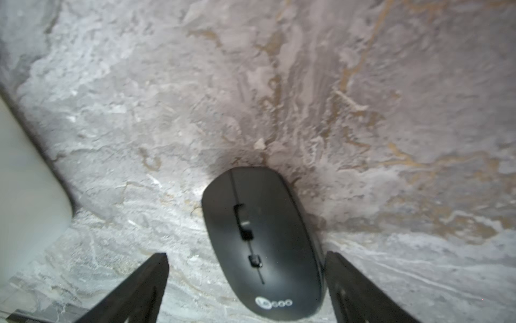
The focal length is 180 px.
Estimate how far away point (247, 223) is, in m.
0.090
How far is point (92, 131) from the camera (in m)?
0.124
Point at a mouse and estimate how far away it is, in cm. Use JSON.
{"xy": [266, 245], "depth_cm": 8.8}
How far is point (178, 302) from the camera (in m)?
0.190
